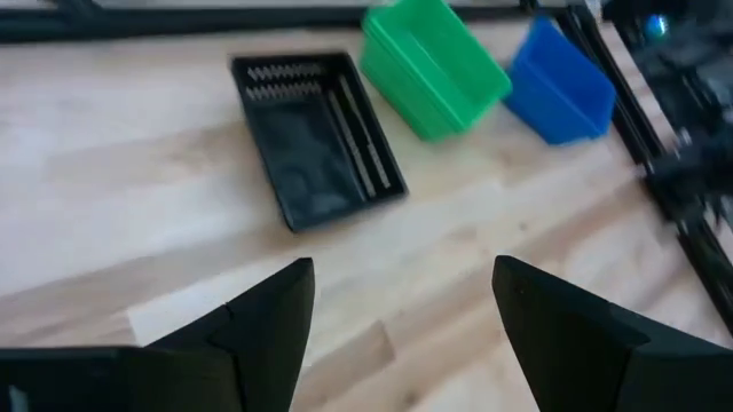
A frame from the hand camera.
Input: how far forward must the claw go to be level with the black basket near x=316, y=143
Roughly is fine.
Output: 27 cm
Input: The black basket near x=316, y=143, relative to the gripper: left side or right side?
Output: left
